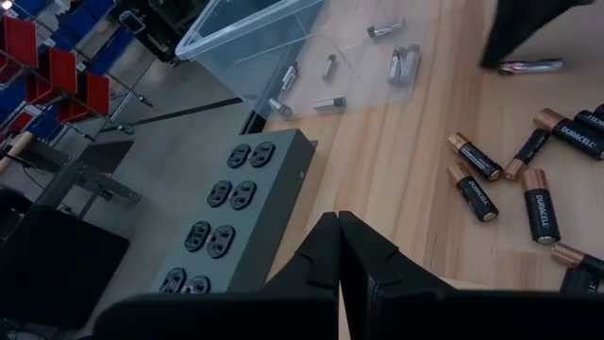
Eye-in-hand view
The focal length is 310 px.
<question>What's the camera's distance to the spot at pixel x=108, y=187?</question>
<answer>around 2309 millimeters</answer>
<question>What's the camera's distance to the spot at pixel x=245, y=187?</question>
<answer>around 314 millimeters</answer>
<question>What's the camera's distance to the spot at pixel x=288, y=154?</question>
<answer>around 317 millimeters</answer>
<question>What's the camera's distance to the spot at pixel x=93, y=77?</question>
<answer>around 2952 millimeters</answer>
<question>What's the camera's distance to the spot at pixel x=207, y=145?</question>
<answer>around 2311 millimeters</answer>
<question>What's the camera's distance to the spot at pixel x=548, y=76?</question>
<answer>around 248 millimeters</answer>
